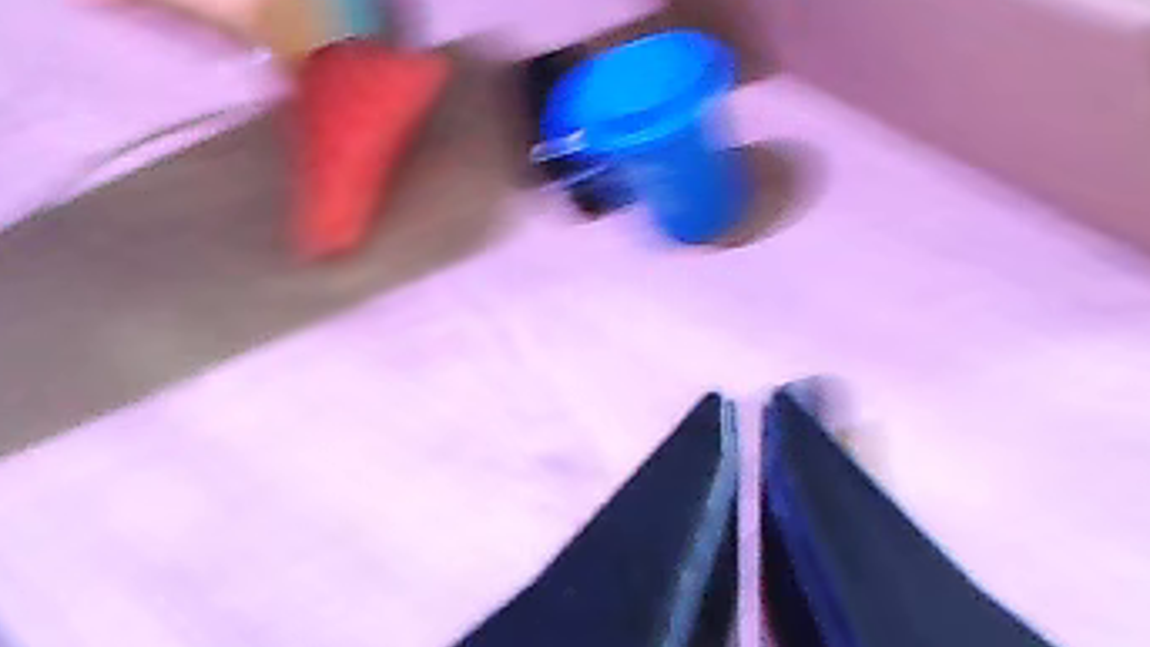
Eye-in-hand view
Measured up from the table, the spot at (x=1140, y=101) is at 4.7 cm.
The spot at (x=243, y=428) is 0.0 cm above the table.
